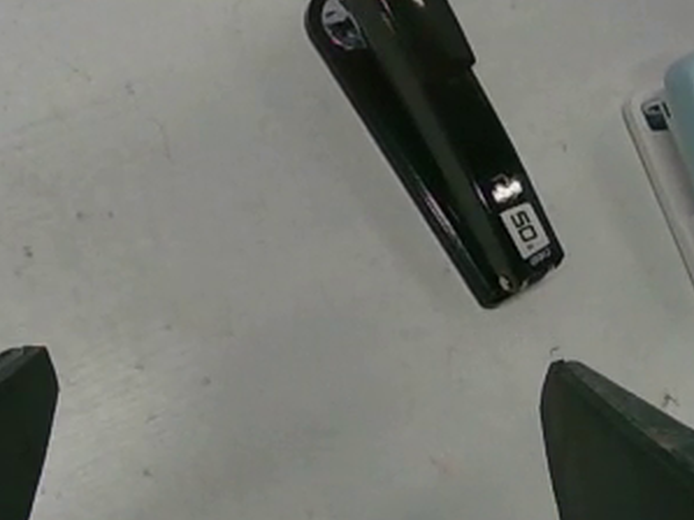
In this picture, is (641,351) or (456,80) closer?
(456,80)

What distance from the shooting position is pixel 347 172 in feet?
1.230

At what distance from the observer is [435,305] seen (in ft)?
1.205

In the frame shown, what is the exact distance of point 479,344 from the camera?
36.7 cm

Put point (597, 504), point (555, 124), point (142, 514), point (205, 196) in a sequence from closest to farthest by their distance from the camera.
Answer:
point (597, 504)
point (142, 514)
point (205, 196)
point (555, 124)

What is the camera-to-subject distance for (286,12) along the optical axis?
38.9 centimetres

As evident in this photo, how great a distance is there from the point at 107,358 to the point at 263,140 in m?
0.107

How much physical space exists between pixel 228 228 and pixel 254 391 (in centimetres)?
6.4

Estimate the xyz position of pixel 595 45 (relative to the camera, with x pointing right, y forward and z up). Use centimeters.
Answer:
(11.2, 41.6, 9.7)

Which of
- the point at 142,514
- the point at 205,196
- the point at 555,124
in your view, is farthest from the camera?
the point at 555,124

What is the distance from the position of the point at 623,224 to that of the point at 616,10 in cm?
10.3

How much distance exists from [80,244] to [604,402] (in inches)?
10.42

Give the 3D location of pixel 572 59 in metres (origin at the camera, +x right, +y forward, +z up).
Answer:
(0.101, 0.412, 0.090)

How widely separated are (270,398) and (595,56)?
213 millimetres

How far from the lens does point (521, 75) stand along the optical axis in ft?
1.325

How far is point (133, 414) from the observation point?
0.333 meters

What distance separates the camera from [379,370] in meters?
0.356

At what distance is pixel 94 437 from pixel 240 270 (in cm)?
8.3

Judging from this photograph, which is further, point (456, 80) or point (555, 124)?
point (555, 124)

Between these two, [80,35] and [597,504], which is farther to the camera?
[80,35]

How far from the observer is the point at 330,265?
0.363 m

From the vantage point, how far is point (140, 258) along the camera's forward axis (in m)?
0.348

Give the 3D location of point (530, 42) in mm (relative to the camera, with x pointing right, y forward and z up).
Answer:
(82, 409, 96)
